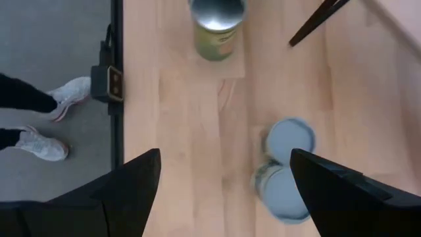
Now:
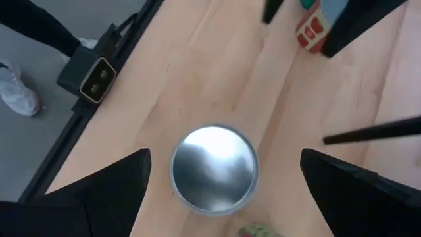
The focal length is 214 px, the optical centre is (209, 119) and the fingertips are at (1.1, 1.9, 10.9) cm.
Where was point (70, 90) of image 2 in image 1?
[101, 99]
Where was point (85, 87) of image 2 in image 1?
[110, 90]
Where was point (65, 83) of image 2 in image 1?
[97, 95]
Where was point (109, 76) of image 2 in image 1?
[120, 78]
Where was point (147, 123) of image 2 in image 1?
[161, 97]
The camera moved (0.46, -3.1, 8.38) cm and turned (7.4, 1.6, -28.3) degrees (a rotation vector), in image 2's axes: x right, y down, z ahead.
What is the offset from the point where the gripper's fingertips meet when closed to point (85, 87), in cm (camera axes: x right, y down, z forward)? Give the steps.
Same point in image 1: (110, 90)
Lens distortion: small
Without the rotation = (110, 90) rotated by (-7.4, -1.6, 28.3) degrees = (124, 72)
Disparity in x = 124 - 85 = 39 px
Pixels from centre = 124 - 209 = -85 px
Depth = (focal length * move right - pixels from centre * move ahead) / disparity = (214 * 0.46 - (-85) * 8.38) / 39 = (98.44 - (-712.3)) / 39 = 810.74 / 39 = 20.8 cm
Right of the camera = (x - centre x) * depth / focal length = (85 - 209) * 20.8 / 214 = -12.1 cm
Down from the camera = (y - centre y) * depth / focal length = (87 - 119) * 20.8 / 214 = -3.1 cm
Offset = (right, down, depth) - fingertips = (-12.1, -3.1, 20.8) - (1.1, 1.9, 10.9) = (-13.2, -5.0, 9.9) cm
Would the fingertips close on that exact spot? no
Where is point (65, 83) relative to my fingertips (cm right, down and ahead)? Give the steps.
Same point in image 1: (97, 95)
Lens distortion: small
Without the rotation = (97, 95) rotated by (-7.4, -1.6, 28.3) degrees = (110, 70)
Disparity in x = 110 - 65 = 45 px
Pixels from centre = 110 - 209 = -99 px
Depth = (focal length * move right - pixels from centre * move ahead) / disparity = (214 * 0.46 - (-99) * 8.38) / 45 = (98.44 - (-829.62)) / 45 = 928.06 / 45 = 20.6 cm
Right of the camera ≈ -14.0 cm
Down from the camera ≈ -3.4 cm
Offset = (right, down, depth) - fingertips = (-14.0, -3.4, 20.6) - (1.1, 1.9, 10.9) = (-15.1, -5.3, 9.7) cm
Would the fingertips close on that exact spot? no
